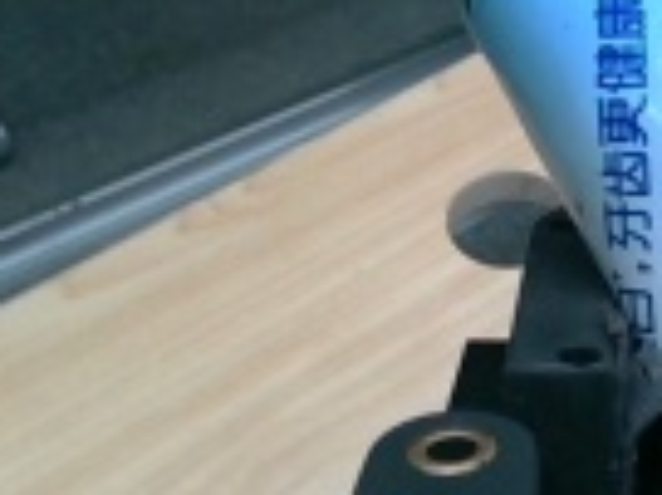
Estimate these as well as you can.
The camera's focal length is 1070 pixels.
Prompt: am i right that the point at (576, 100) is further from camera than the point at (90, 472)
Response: nope

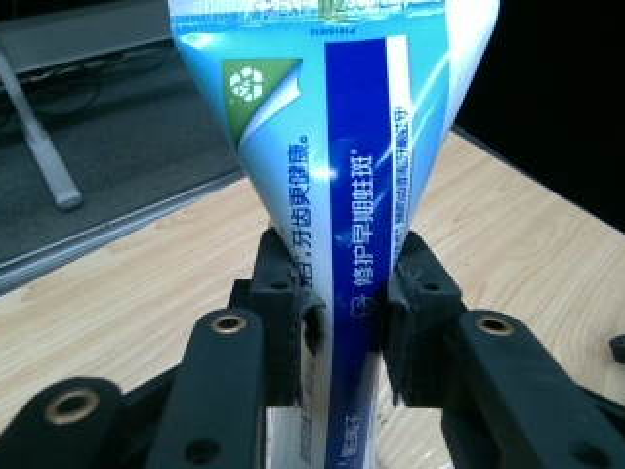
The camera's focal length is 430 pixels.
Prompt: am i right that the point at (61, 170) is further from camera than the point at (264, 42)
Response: yep

